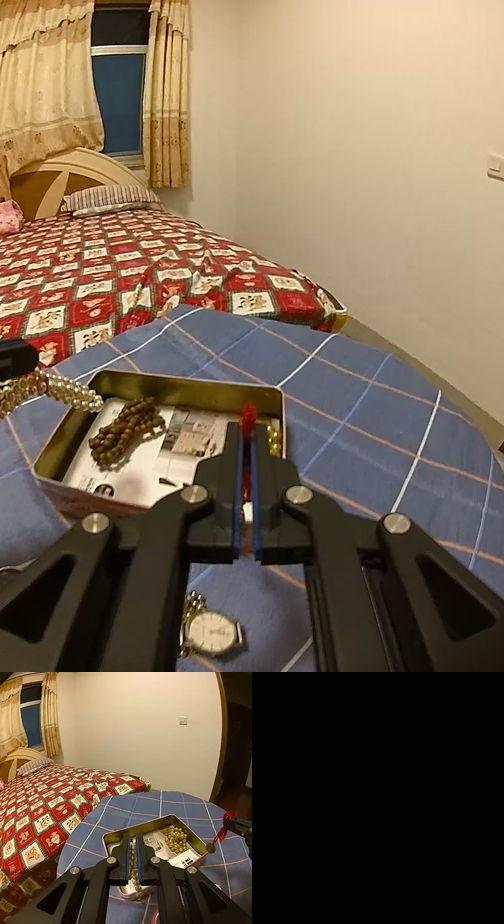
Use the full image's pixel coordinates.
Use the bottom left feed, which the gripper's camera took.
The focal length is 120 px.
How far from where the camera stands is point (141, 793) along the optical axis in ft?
1.60

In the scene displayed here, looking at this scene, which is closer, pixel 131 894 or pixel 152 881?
pixel 152 881

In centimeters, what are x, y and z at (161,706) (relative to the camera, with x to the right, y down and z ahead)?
(39.7, -108.7, 104.3)

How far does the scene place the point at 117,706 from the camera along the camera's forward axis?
134.8cm

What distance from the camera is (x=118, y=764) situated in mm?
1830

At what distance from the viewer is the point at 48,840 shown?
0.989 ft

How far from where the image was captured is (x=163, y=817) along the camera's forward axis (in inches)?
11.92

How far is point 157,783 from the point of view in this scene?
157.3 centimetres

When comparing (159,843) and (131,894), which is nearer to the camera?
(131,894)

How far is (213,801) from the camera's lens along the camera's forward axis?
1.18 m

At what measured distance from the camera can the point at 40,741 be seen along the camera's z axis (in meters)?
1.58

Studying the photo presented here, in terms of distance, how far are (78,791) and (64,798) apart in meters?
0.08

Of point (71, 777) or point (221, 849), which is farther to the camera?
point (71, 777)

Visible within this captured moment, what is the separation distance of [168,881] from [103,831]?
0.29 meters

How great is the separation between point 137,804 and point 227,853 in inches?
13.49

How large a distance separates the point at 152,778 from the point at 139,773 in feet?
0.72

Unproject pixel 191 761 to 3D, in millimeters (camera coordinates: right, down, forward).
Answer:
(737, -426, 1160)
